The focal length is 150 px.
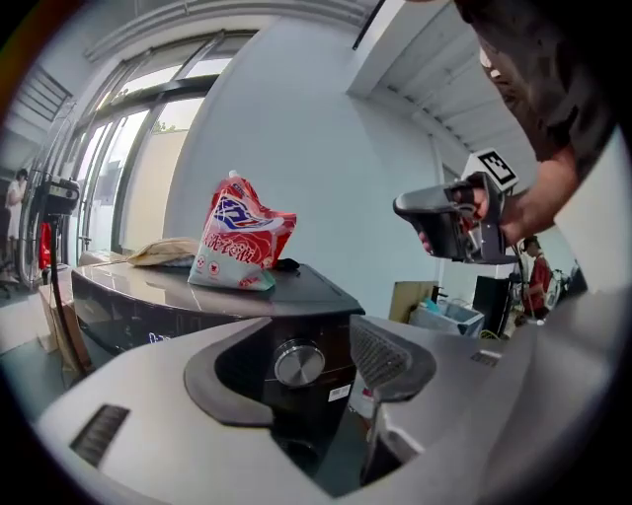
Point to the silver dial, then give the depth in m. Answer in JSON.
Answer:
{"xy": [297, 363], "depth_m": 0.158}

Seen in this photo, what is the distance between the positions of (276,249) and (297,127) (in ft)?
3.48

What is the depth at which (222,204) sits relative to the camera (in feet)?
0.86

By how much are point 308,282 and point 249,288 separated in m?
0.14

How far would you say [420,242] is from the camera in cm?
119.1

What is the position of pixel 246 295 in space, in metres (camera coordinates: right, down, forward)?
(-0.108, 0.075, 0.219)

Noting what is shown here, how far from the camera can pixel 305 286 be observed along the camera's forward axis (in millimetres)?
311

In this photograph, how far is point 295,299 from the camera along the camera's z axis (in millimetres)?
227

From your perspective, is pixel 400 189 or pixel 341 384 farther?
pixel 400 189

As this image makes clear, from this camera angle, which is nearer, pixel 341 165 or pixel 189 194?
pixel 189 194

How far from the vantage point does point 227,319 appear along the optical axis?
0.15 meters

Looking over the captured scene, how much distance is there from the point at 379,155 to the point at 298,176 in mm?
723

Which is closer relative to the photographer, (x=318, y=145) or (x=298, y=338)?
(x=298, y=338)

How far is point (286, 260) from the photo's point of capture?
19.44 inches

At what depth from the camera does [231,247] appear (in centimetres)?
23.3

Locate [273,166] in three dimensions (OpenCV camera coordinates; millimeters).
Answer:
(-266, -534, 874)

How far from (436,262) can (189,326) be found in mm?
1813

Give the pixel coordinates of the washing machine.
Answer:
[148,295]

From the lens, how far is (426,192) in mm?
162
